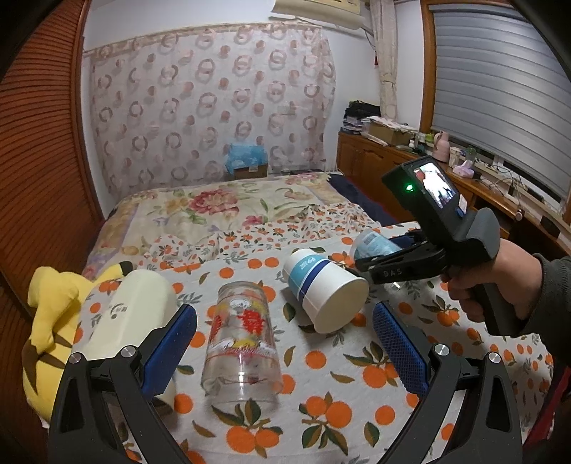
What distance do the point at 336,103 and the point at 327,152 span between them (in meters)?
0.546

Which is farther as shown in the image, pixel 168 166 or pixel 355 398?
pixel 168 166

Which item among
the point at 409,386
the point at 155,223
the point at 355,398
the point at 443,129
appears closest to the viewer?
the point at 409,386

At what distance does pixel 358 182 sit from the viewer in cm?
197.2

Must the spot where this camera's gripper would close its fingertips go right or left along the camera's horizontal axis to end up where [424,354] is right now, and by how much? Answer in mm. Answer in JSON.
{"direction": "right", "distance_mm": 54}

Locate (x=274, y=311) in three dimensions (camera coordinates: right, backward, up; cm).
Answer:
(-1.2, -24.9, -8.0)

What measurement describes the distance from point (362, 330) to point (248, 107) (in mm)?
1984

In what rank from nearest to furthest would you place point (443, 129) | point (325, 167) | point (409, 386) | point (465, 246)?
point (409, 386) < point (465, 246) < point (443, 129) < point (325, 167)

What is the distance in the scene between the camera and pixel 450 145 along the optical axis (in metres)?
1.273

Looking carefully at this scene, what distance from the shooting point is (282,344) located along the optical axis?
213mm

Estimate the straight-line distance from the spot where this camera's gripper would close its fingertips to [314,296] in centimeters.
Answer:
8.2

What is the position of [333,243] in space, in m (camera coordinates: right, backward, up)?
(0.079, -0.359, -0.001)

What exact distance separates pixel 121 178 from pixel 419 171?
2223 millimetres

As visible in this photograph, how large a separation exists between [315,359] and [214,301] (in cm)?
13.9

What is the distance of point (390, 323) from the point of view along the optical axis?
9.0 centimetres

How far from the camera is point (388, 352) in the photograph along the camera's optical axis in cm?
8.9

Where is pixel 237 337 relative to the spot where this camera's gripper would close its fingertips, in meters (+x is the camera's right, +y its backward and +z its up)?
(-0.036, -0.023, -0.038)

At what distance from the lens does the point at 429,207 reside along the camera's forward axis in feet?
0.502

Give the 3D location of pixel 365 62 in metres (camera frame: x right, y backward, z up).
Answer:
(0.860, -1.636, 1.912)

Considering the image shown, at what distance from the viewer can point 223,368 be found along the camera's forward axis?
13.6 centimetres

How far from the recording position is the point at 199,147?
172.6cm

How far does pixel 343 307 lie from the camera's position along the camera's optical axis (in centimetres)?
20.7

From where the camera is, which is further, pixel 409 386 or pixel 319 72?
pixel 319 72

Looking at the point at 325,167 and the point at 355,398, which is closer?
the point at 355,398

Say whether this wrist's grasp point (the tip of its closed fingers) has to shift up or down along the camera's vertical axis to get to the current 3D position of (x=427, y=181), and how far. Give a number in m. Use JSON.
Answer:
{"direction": "up", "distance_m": 0.091}

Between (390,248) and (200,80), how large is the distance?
1.967 metres

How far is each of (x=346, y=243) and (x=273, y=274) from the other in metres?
0.138
